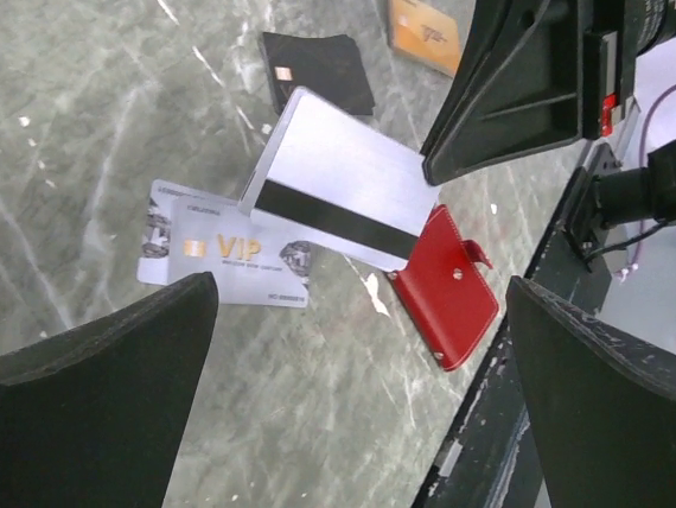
Hooking the red card holder at (442, 289) and towing it rightward across the picture would take it which way, away from the centre or toward the centre? Away from the centre.
If someone wants to set a spoon beside the black card at (317, 63) on the side opposite the gripper, which side, left or right, in the camera's view should they use? Left.
